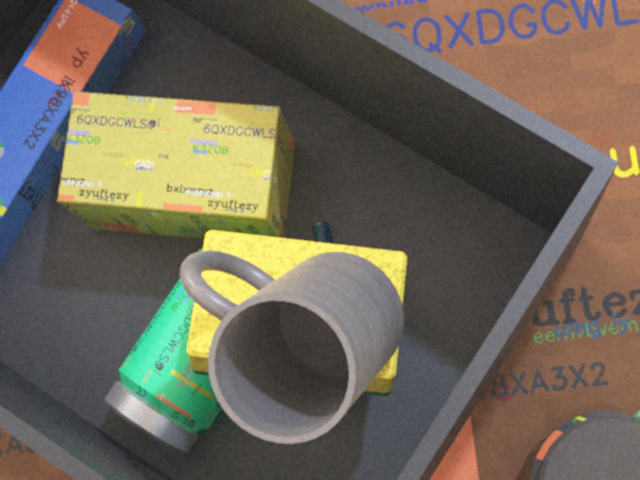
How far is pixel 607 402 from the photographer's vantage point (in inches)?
29.06

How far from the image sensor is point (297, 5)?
2.112 feet

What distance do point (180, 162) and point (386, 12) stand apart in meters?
0.179

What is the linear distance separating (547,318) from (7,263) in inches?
13.02

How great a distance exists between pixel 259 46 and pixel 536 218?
195 millimetres

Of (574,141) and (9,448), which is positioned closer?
(574,141)

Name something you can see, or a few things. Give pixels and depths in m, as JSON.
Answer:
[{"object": "mug", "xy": [293, 347], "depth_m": 0.647}]

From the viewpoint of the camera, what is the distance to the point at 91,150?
71.9 cm

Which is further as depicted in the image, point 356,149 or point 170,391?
point 356,149

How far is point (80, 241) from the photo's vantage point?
787 millimetres

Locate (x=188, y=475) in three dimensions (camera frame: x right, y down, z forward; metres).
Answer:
(-0.077, 0.139, 0.751)

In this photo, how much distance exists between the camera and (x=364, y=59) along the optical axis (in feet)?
2.166

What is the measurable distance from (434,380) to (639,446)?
175 mm

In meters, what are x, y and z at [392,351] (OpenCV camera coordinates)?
(0.035, 0.054, 0.620)

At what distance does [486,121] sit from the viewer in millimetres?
630

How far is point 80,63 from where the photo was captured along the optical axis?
77.1 centimetres

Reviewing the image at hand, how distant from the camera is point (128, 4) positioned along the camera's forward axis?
81.6cm
